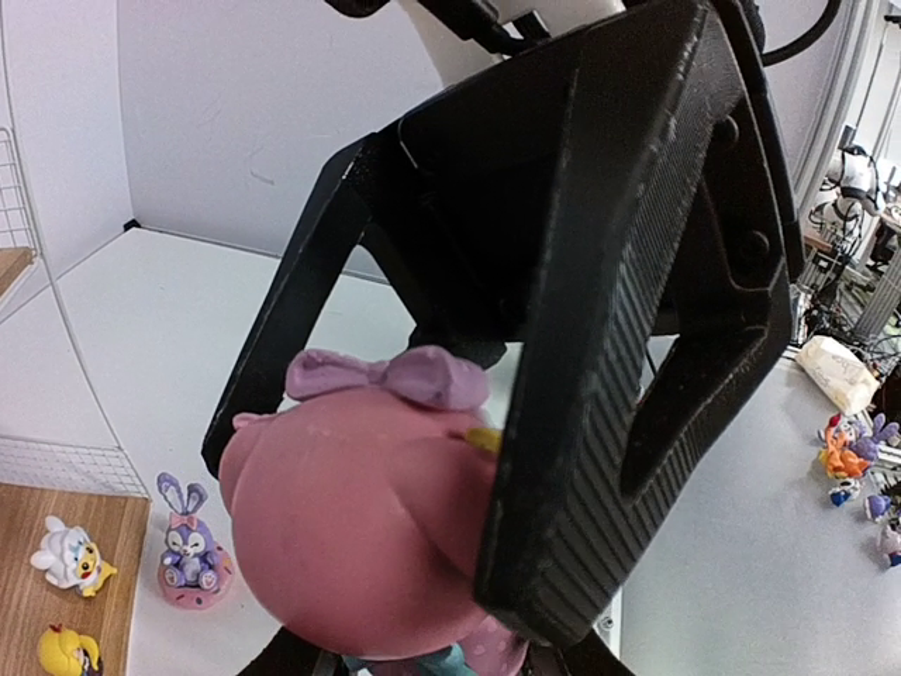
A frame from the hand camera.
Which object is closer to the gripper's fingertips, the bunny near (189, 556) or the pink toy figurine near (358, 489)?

the pink toy figurine

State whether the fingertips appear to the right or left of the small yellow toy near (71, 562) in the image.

right

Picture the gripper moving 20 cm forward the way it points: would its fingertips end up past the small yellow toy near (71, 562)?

yes

